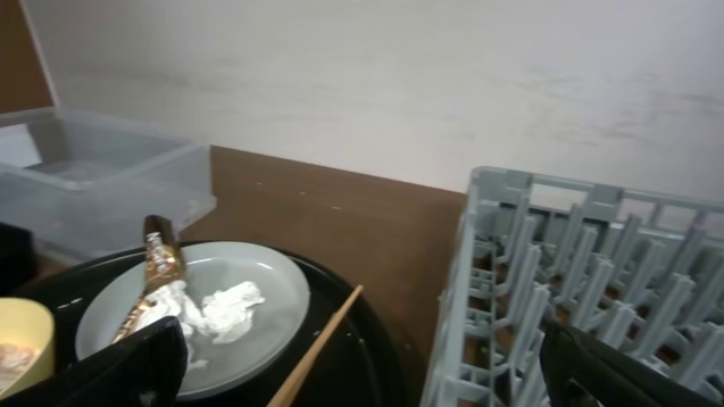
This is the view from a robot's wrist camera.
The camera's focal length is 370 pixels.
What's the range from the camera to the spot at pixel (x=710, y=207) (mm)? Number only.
389
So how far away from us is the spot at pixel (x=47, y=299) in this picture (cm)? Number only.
33.7
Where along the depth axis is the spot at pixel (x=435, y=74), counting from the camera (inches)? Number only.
22.2
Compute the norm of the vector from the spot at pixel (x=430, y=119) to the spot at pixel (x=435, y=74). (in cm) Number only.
7.0
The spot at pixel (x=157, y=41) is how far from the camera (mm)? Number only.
713
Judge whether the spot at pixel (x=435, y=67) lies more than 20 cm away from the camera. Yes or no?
yes
